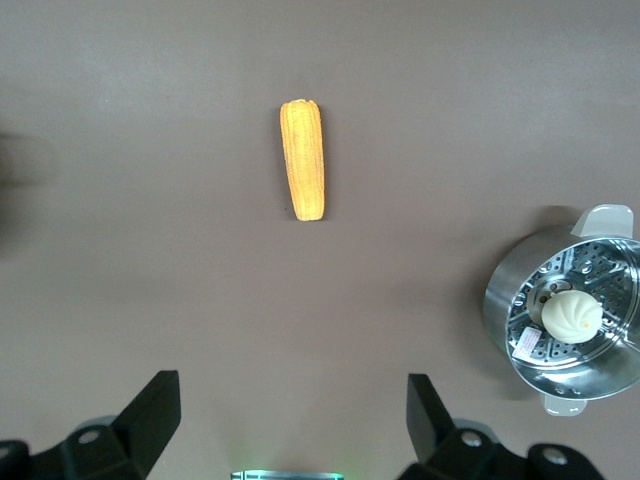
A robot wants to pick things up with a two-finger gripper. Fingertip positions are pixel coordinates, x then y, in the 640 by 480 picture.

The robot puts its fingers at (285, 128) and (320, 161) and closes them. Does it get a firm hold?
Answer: No

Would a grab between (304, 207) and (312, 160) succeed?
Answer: No

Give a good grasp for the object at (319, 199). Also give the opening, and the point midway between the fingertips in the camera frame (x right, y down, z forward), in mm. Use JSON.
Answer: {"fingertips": [[278, 163], [331, 159]], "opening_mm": 70, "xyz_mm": [-23, -106, 516]}

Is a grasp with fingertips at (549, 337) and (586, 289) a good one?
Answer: Yes

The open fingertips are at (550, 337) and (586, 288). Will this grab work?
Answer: Yes

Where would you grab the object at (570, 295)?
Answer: [[547, 336], [588, 290]]

